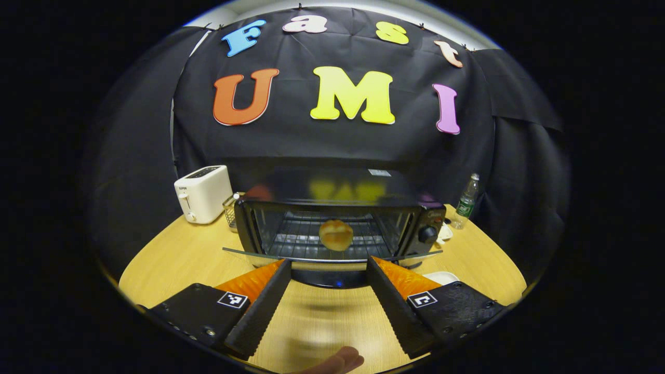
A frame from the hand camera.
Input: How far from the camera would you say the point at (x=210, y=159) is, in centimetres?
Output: 57.0 cm
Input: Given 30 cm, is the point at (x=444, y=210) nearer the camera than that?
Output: yes
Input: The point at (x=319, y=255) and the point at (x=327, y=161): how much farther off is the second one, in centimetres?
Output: 31.2 cm
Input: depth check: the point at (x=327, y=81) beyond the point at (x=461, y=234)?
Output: yes
